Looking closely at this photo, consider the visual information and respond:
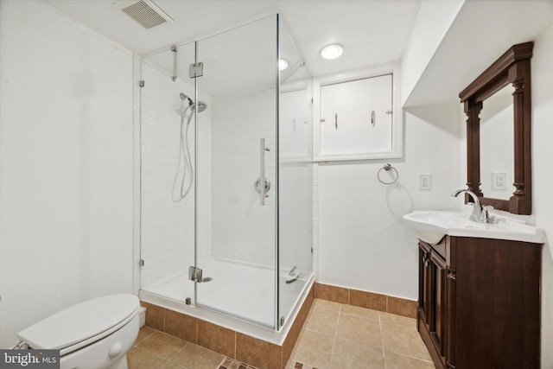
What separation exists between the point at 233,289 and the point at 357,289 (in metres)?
1.12

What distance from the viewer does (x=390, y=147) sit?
1.85 metres

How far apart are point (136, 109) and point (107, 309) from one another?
147 cm

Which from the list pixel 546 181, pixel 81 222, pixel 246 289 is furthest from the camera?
pixel 246 289

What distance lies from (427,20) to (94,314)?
2380 mm

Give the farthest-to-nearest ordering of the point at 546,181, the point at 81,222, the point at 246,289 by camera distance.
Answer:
the point at 246,289 > the point at 81,222 > the point at 546,181

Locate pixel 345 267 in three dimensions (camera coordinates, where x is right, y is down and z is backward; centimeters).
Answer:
(64, 78, -196)

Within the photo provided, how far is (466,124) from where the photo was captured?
156 cm

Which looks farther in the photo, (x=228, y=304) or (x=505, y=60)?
(x=228, y=304)

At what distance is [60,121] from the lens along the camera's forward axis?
1288 mm

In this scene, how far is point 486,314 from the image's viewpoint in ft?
3.22

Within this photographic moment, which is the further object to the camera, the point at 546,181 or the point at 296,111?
the point at 296,111

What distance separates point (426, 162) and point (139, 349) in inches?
99.2

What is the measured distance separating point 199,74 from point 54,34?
838 millimetres

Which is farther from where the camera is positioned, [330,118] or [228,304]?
[330,118]

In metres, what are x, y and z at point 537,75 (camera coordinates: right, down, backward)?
(1.25, -0.52, -1.01)

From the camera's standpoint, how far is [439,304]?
3.92ft

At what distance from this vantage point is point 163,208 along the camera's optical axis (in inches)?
77.3

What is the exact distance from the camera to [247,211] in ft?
6.81

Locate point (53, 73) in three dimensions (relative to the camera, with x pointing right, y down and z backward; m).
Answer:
(-1.35, -0.67, -1.26)

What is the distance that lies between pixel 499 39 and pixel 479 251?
1.00 m

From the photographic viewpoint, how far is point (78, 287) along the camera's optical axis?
4.51ft

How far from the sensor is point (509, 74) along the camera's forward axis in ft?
3.65
